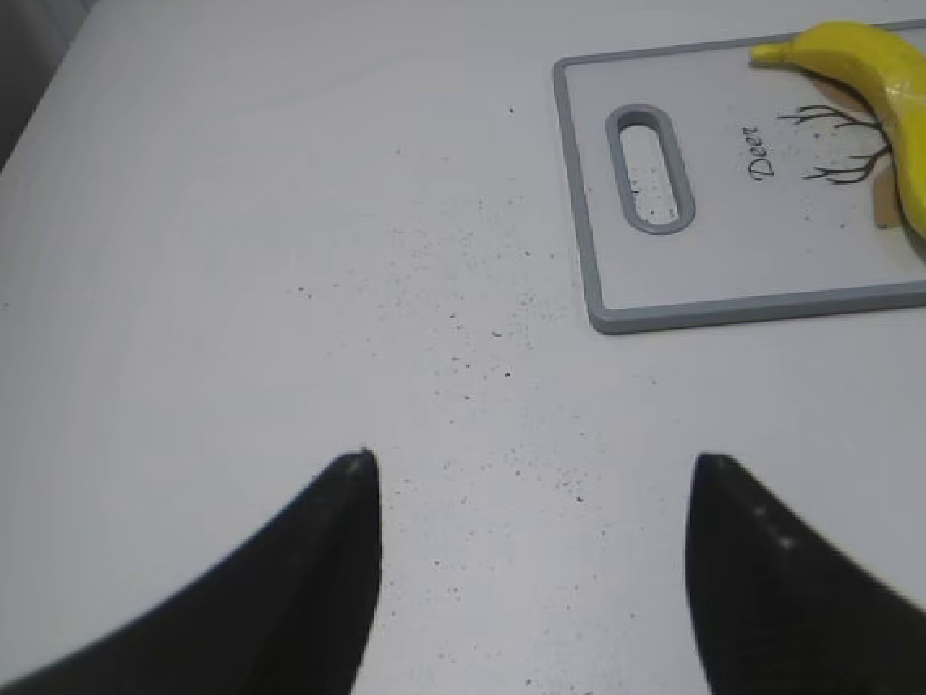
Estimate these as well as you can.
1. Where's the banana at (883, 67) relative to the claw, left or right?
right
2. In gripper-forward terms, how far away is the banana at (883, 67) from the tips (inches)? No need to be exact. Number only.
15
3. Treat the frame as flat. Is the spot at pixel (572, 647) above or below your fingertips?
below
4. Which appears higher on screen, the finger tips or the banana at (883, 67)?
the banana at (883, 67)
